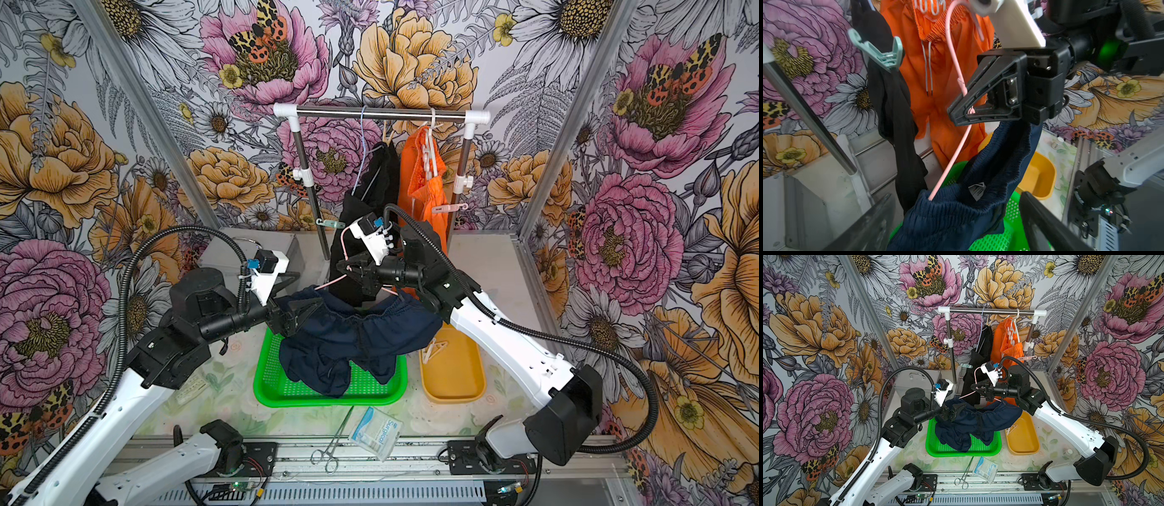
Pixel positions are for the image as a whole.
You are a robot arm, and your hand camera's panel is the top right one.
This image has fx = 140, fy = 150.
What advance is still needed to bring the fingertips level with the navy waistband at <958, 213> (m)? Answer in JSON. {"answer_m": 0.021}
